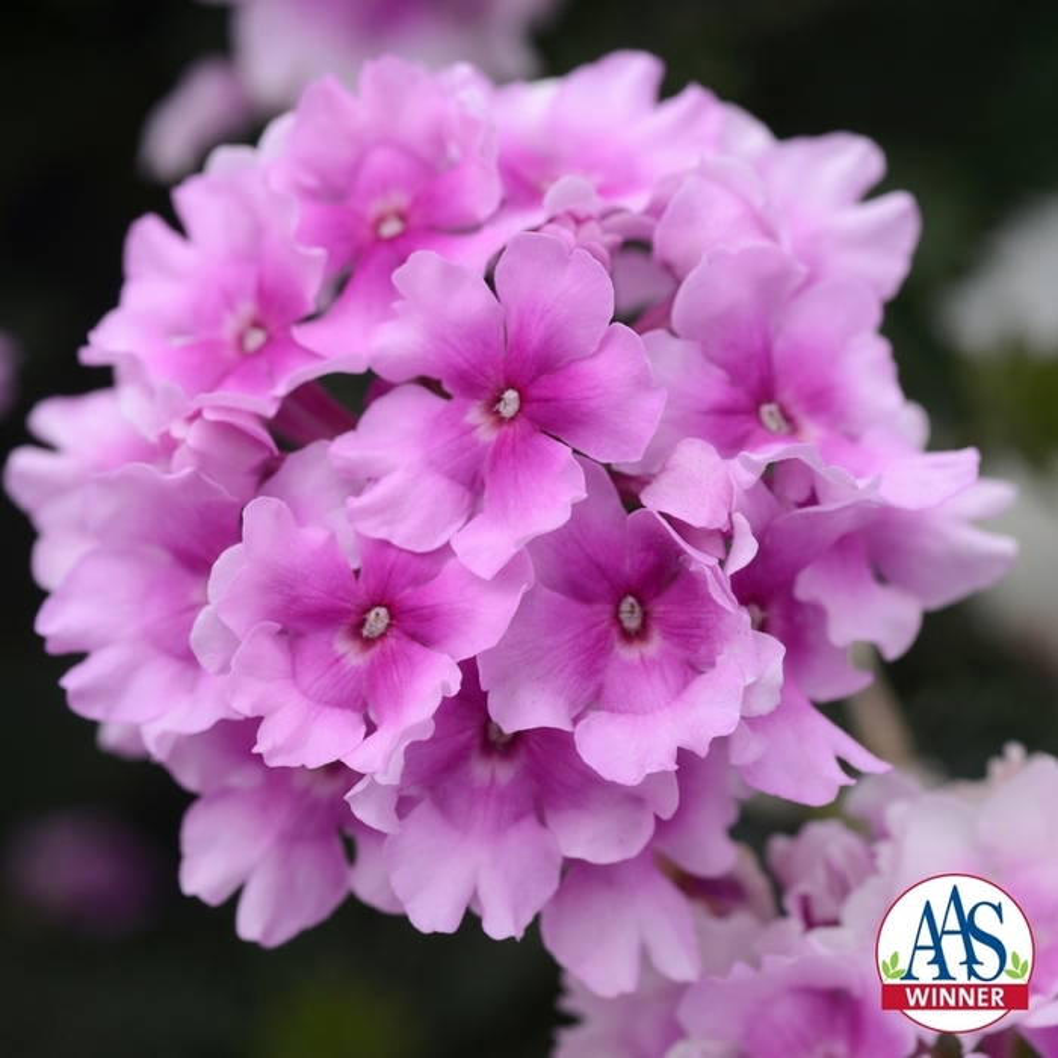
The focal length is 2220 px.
camera to the magenta flower located at [496, 404] distance pls
a: 0.09m
b: 0.29m
c: 0.19m
d: 0.13m
d: 0.13m
Would a 0.03m slot accommodate the magenta flower located at [496, 404] widthwise?
a: No
b: Yes
b: Yes
For a two-finger grasp, how wide is the verbena flower cluster located at [499, 499]?
a: 0.06m
b: 0.03m
a: 0.06m
Estimate the camera's range to the verbena flower cluster located at [499, 499].
a: 0.08m
b: 0.20m
c: 0.05m
d: 0.13m
d: 0.13m
